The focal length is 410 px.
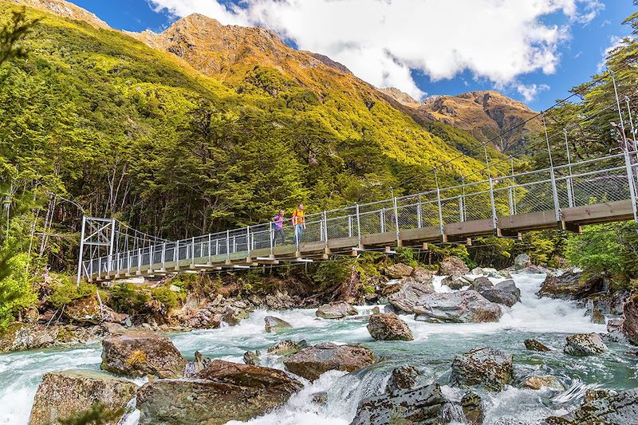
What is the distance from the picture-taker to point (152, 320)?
1816cm

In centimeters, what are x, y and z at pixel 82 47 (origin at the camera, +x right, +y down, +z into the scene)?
(-2893, -2020, 5028)

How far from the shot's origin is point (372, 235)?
486 inches

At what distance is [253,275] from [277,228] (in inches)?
400

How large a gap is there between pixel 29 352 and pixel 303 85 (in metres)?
70.3

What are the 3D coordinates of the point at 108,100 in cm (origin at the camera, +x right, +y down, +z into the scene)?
(-1831, -973, 3581)

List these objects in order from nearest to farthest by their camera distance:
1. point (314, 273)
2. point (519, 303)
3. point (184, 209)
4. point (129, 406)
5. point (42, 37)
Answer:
1. point (129, 406)
2. point (519, 303)
3. point (314, 273)
4. point (184, 209)
5. point (42, 37)

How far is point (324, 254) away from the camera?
44.1 feet

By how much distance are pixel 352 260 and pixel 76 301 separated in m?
14.0

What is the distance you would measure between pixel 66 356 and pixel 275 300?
12.1 m

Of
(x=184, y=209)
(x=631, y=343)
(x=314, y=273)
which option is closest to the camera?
(x=631, y=343)

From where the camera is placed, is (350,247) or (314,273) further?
(314,273)

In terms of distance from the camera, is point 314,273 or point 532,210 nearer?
point 532,210

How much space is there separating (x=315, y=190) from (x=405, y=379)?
2241cm

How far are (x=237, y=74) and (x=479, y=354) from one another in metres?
78.8

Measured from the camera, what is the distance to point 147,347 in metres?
9.35

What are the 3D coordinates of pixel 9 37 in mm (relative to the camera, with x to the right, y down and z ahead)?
(-1634, -926, 2168)

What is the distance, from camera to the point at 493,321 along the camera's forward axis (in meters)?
15.0

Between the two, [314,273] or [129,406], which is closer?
[129,406]

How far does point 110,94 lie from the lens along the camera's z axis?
124 ft

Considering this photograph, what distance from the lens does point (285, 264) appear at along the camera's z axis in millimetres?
19906

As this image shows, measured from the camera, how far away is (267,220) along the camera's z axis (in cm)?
2534

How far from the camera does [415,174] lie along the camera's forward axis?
37688 mm
